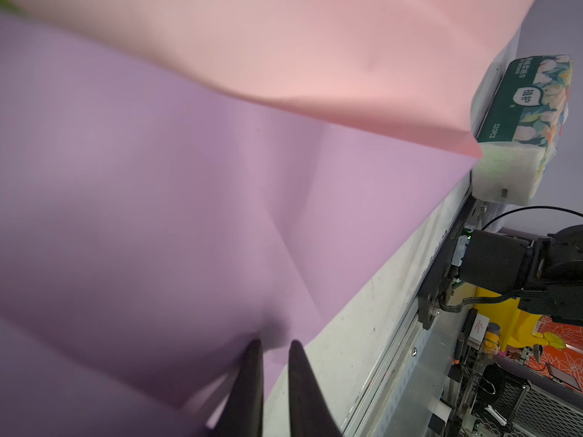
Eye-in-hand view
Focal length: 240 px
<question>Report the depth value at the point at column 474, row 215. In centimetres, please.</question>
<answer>35</answer>
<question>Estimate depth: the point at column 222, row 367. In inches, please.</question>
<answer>4</answer>
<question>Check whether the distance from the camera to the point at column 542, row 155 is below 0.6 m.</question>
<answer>yes</answer>
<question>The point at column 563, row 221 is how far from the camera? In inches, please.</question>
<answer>21</answer>
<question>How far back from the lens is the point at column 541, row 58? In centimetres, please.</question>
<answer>30</answer>
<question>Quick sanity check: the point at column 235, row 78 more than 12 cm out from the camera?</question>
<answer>no</answer>
